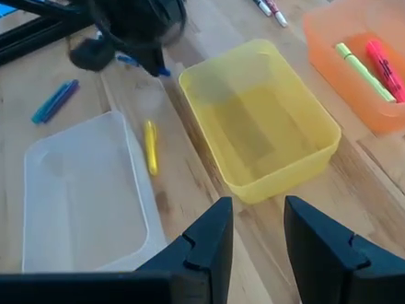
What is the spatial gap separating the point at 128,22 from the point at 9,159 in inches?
11.31

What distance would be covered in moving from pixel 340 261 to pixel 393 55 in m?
0.439

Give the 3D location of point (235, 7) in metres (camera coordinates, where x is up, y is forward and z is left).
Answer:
(0.261, 0.541, -0.060)

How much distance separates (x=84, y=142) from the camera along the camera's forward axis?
403 millimetres

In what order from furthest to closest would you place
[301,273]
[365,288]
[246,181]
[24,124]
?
[24,124] → [246,181] → [301,273] → [365,288]

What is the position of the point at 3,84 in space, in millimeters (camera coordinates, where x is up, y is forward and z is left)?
(125, 592, 368)

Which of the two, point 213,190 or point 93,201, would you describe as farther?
point 93,201

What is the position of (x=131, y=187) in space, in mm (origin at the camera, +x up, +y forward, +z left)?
(-45, 390, 88)

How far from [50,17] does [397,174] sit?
65.4cm

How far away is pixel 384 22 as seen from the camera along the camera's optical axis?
1.311 feet

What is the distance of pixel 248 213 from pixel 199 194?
0.066 m

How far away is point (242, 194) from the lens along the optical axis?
0.295 metres

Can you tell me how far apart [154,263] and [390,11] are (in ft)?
1.537

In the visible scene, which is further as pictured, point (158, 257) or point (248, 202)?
point (248, 202)

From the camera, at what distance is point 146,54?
41.5cm

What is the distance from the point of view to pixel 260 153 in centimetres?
36.9

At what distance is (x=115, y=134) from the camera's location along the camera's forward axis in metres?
0.407

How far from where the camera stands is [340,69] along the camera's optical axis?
1.127 ft

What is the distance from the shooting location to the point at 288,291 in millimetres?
280

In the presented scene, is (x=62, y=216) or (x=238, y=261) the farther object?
(x=62, y=216)

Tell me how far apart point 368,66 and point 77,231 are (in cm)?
43.7

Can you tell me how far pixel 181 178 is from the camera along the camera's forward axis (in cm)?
38.1

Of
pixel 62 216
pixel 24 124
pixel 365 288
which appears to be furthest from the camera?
pixel 24 124
